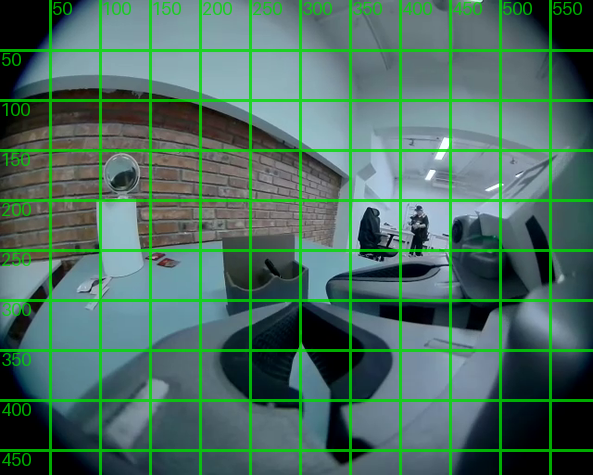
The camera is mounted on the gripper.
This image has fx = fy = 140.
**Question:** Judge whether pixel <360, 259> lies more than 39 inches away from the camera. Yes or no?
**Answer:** No

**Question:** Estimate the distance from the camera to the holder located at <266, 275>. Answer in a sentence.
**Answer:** From the lens, the holder located at <266, 275> is about 10.1 inches away.

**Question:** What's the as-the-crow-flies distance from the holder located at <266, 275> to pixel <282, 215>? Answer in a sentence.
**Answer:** The real-world distance between the holder located at <266, 275> and pixel <282, 215> is approximately 30.9 inches.

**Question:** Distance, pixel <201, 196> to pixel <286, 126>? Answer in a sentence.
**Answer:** A string stretched from pixel <201, 196> to pixel <286, 126> would measure 24.1 inches.

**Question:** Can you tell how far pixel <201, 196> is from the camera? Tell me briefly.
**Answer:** The depth of pixel <201, 196> is 22.6 inches.

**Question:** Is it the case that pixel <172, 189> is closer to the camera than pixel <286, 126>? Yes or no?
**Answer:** Yes

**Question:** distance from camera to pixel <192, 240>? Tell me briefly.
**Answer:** Pixel <192, 240> has a depth from the camera of 22.8 inches.

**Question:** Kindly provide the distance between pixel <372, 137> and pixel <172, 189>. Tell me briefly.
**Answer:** The estimated distance from pixel <172, 189> to pixel <372, 137> is 76.2 inches.

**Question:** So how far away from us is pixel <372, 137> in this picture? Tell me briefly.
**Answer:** The depth of pixel <372, 137> is 52.7 inches.

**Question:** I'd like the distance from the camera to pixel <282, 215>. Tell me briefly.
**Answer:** The depth of pixel <282, 215> is 39.5 inches.

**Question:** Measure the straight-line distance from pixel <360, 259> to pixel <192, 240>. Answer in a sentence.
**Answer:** Measured in 3D, the distance from pixel <360, 259> to pixel <192, 240> is 33.0 inches.

